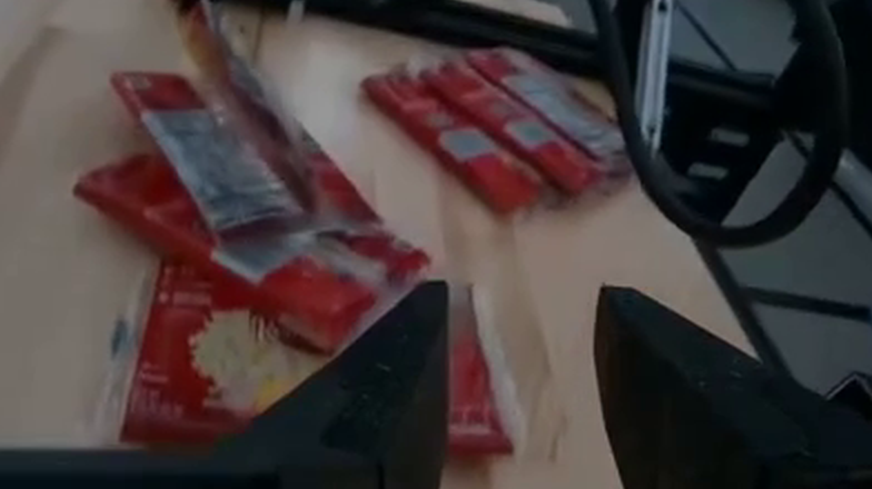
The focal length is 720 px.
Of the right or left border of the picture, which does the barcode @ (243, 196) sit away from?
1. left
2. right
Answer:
2. right
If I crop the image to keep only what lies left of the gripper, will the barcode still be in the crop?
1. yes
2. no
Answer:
1. yes
